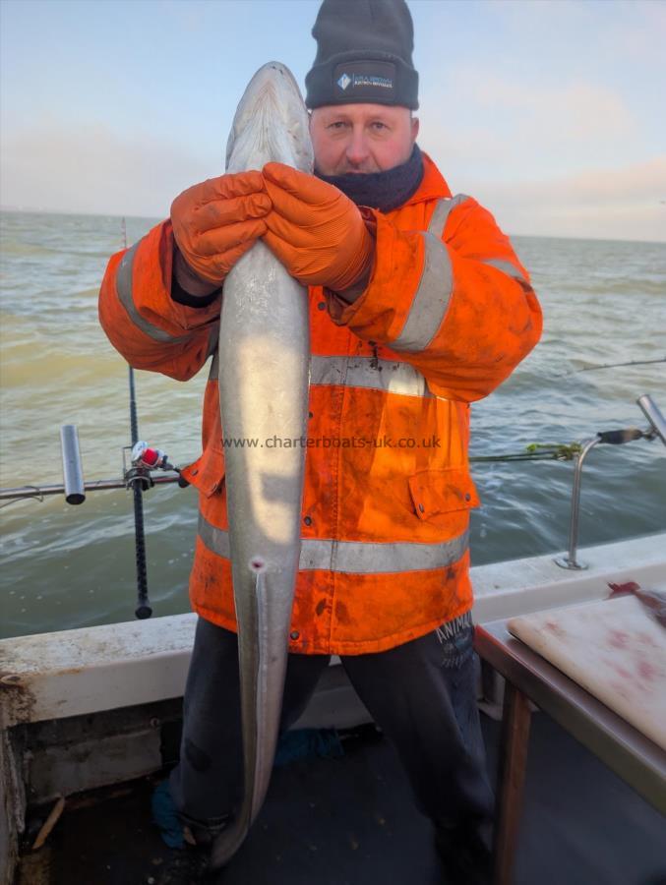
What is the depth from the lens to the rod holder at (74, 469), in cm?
263.3
